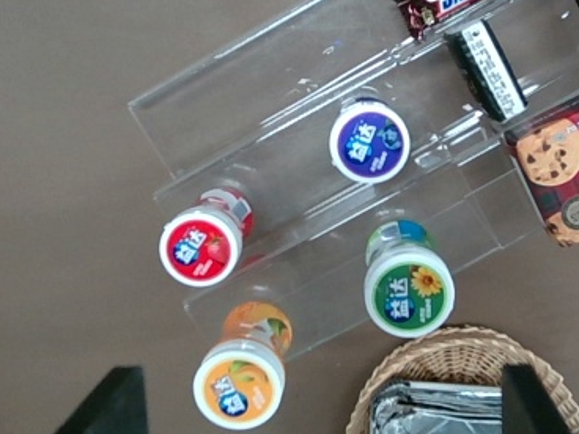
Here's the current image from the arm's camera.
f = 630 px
Input: From the camera, how far is the spot at (376, 420)?
Output: 23.0 in.
Input: Find the distance between the spot at (295, 430) and the camera.
Output: 26.1 in.
Input: Taking 10 in as the threshold, is the spot at (85, 131) beyond it from the camera?
Output: Yep.
Input: The spot at (2, 60) — depth?
Output: 23.4 in.
